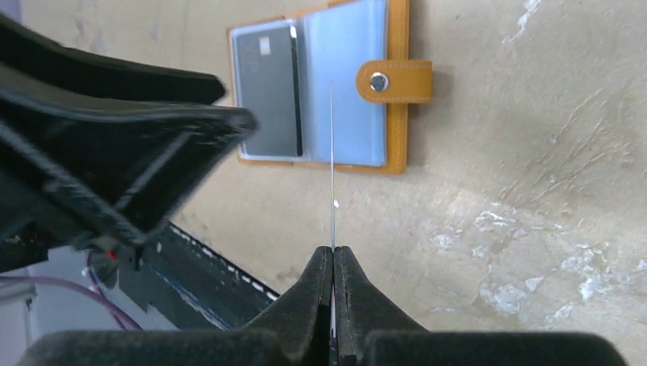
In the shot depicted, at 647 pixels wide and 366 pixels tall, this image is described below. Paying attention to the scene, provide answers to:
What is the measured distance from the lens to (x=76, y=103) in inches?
6.55

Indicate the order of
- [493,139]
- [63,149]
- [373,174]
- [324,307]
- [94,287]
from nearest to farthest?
1. [324,307]
2. [63,149]
3. [493,139]
4. [373,174]
5. [94,287]

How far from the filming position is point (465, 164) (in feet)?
0.774

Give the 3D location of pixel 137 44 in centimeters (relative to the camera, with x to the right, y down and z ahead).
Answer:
(-18.2, -13.5, 43.4)

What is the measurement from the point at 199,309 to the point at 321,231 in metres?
0.185

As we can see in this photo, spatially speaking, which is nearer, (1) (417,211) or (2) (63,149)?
(2) (63,149)

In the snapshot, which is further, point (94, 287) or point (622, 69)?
point (94, 287)

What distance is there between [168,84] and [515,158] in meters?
0.187

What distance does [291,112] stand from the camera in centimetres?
29.5

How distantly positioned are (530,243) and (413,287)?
8.0 centimetres

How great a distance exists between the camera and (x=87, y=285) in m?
0.603

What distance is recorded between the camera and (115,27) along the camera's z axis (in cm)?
45.4

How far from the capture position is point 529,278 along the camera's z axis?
0.222 meters

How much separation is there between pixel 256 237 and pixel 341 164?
12.3 centimetres

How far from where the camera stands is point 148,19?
0.413 m

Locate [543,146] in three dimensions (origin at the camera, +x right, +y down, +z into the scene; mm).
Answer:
(108, -18, 209)

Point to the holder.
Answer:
(346, 73)

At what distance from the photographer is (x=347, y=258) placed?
0.412 feet
